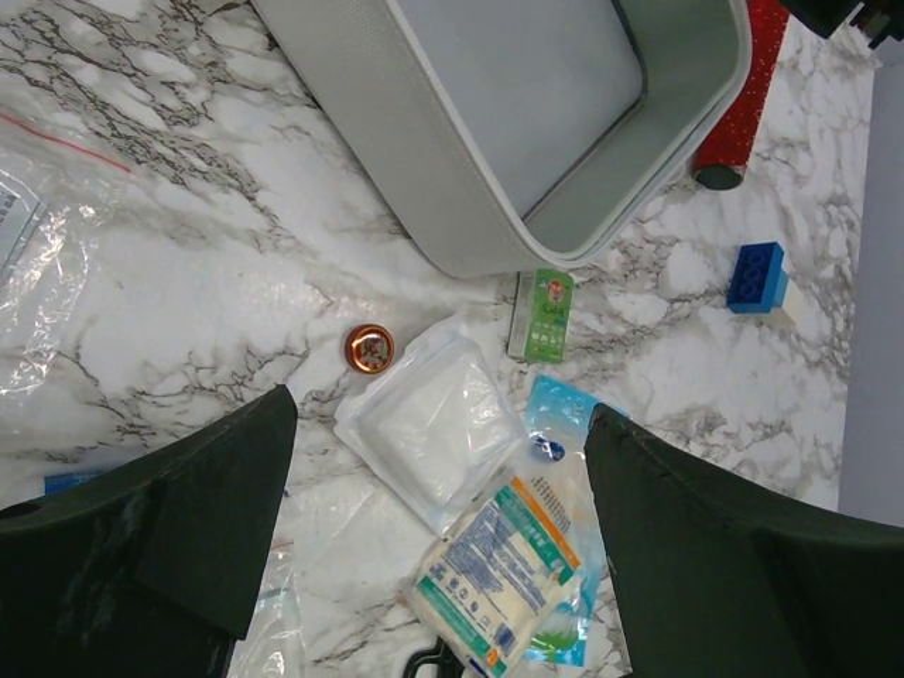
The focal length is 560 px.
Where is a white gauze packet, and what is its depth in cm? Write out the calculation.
Pixel: (434, 427)
Edges: (382, 478), (489, 371)
Span in pixels = sqrt((489 - 382)^2 + (478 - 371)^2) = 151 px
True span: about 8.3 cm
Distance = focal length * true span / span in pixels = 560 * 8.3 / 151 = 30.8 cm
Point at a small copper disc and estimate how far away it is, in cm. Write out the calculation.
Pixel: (369, 345)
Edges: (345, 349), (393, 349)
Span in pixels = 393 - 345 = 48 px
True span: about 2.5 cm
Distance = focal length * true span / span in pixels = 560 * 2.5 / 48 = 29.2 cm
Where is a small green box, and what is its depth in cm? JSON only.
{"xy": [538, 332], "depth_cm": 34.4}
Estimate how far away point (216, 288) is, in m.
0.246
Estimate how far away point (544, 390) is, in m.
0.367
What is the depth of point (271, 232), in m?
0.260
